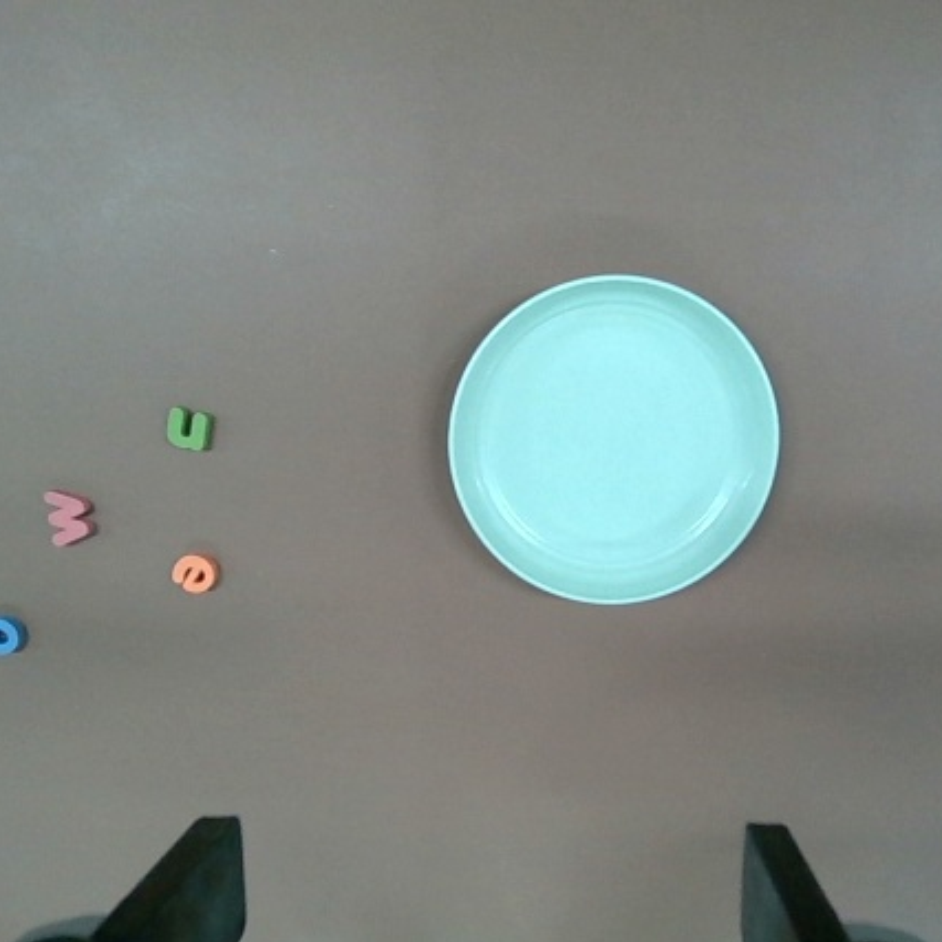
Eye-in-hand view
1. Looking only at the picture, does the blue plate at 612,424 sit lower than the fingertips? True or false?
false
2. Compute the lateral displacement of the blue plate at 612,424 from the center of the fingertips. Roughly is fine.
right by 5 cm
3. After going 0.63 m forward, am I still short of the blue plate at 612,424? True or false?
false
